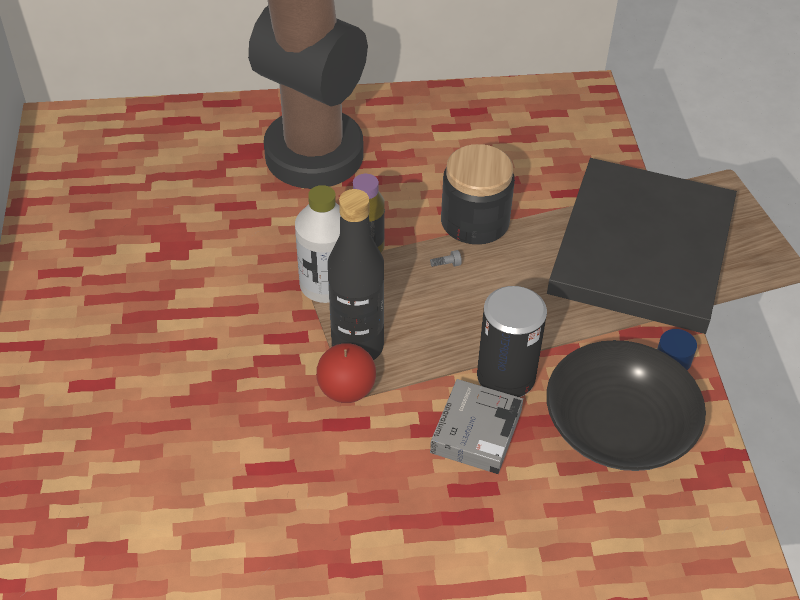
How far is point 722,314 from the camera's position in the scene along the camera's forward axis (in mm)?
2236

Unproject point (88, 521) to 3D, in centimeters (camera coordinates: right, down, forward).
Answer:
(-31.7, 22.6, 117.4)

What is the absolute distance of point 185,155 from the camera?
5.037 ft

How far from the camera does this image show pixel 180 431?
4.092 ft

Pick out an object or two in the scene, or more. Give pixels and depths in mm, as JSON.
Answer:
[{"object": "can", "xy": [511, 340], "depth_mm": 1195}, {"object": "box", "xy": [476, 426], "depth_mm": 1226}]

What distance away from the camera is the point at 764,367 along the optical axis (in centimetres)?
215.3

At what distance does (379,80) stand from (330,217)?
0.488 m

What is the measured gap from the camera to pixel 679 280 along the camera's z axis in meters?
1.361

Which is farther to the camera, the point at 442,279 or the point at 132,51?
the point at 132,51

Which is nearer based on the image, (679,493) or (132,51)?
(679,493)

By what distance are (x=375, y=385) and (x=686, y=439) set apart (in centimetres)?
34.1

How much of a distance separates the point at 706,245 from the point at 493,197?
10.56 inches

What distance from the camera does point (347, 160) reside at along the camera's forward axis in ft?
4.868

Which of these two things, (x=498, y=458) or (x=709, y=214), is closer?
(x=498, y=458)

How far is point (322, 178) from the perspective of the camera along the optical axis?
1.480 meters

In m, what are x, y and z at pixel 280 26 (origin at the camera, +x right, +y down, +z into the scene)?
(-0.138, -0.317, 1.336)

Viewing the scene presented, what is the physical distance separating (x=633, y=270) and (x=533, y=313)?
0.741 feet

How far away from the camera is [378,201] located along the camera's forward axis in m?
1.359
